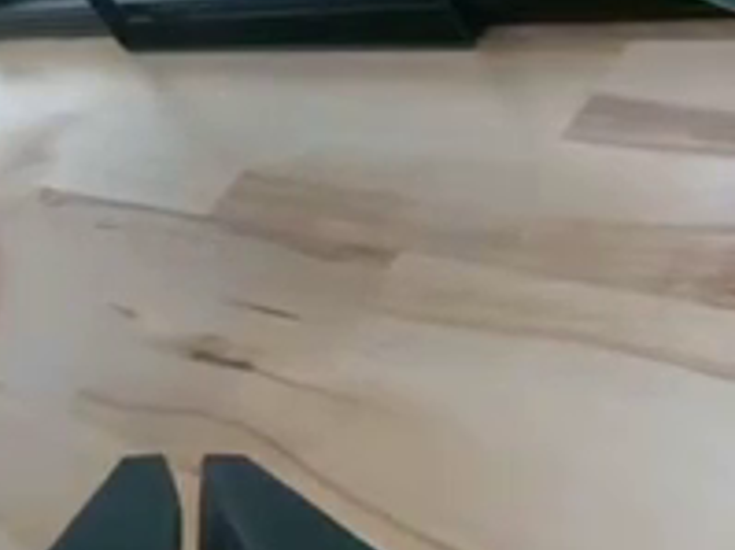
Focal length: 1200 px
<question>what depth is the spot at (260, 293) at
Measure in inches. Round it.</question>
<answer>15 in</answer>
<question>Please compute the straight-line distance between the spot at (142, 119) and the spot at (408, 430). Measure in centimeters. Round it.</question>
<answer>24 cm</answer>
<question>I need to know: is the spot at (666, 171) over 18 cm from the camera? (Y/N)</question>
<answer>Y</answer>
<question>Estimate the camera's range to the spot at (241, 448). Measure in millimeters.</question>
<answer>341 mm</answer>
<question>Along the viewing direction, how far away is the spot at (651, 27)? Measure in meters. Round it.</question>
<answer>0.39 m</answer>
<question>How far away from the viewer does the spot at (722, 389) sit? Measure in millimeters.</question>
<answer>287 mm</answer>
